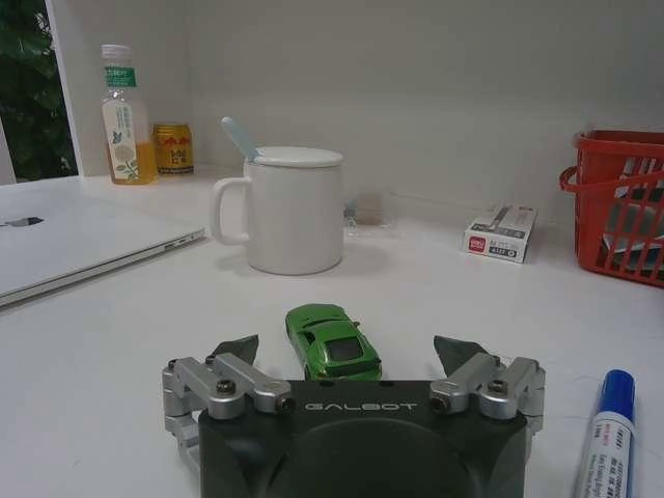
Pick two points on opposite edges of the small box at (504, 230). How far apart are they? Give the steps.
True size ≈ 5.6 cm
Edge pixels: (471, 224), (529, 236)
Size in the image = sqrt((529 - 471)^2 + (236 - 224)^2) = 59 px
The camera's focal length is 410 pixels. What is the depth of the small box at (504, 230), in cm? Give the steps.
Depth = focal length * true size / size in the image = 410 * 5.6 / 59 = 38.9 cm
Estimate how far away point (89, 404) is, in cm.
19.7
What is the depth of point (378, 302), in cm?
30.4
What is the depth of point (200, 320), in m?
0.272
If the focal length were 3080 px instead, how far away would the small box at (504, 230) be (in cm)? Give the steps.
Depth = focal length * true size / size in the image = 3080 * 5.6 / 59 = 292.3 cm
